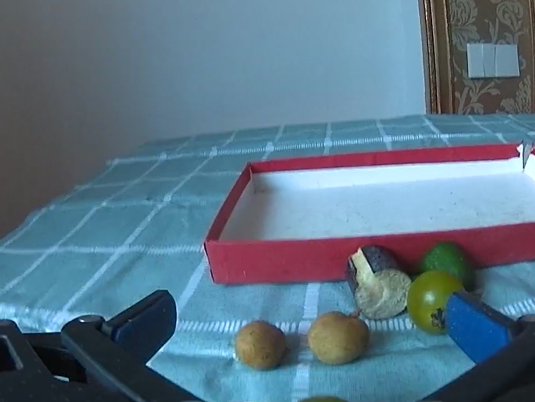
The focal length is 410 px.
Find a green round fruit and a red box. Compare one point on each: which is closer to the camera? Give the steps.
Green round fruit: pixel (429, 293), depth ≈ 20.9 cm
Red box: pixel (291, 219), depth ≈ 37.0 cm
Compare the depths: 20.9 < 37.0
Closer to the camera: green round fruit
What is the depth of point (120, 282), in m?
0.294
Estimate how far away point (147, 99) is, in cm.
92.0
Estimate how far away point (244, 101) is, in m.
0.965
